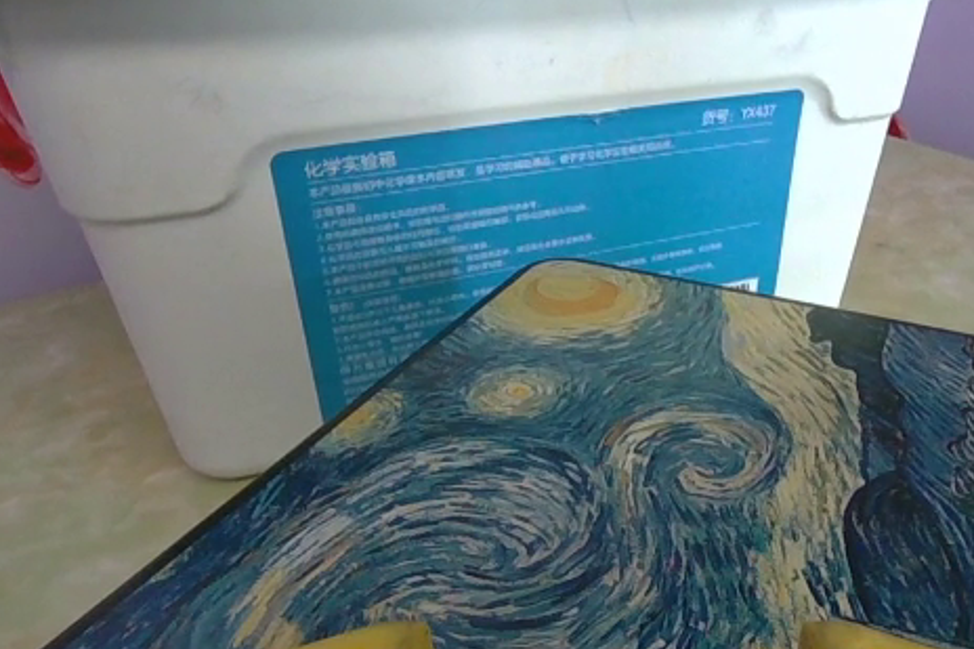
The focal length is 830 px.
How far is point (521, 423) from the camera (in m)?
0.173
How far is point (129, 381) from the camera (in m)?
0.343
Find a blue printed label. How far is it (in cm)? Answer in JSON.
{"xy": [406, 227], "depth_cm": 25.7}
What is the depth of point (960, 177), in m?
0.565
